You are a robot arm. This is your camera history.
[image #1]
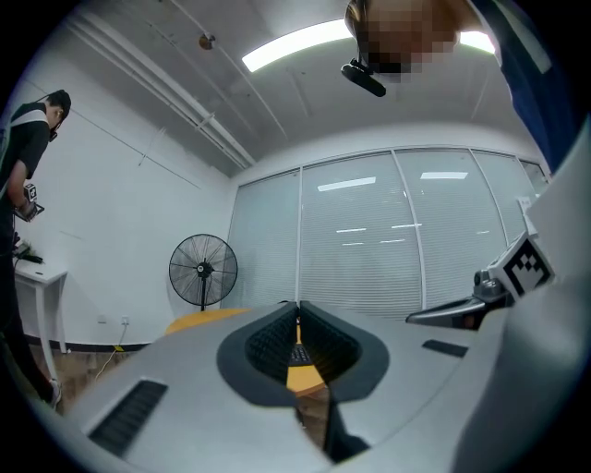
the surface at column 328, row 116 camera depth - 1.78 metres
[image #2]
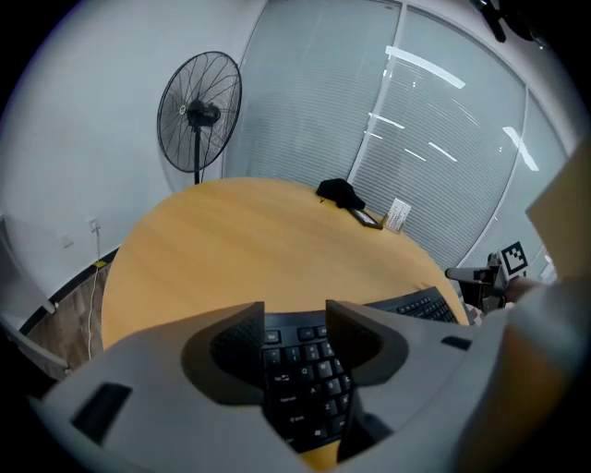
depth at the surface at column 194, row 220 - 0.25 metres
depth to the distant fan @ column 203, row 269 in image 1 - 1.32 metres
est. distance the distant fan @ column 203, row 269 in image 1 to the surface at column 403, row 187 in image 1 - 2.23 metres
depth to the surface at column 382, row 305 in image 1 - 0.95 metres
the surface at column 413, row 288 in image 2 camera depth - 0.28 metres
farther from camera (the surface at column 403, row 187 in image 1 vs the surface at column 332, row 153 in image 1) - The surface at column 332, row 153 in image 1
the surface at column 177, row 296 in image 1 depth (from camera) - 1.23 metres
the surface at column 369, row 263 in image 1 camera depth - 1.09 metres
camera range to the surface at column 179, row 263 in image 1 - 1.24 metres
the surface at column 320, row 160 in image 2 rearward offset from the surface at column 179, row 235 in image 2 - 0.63 metres
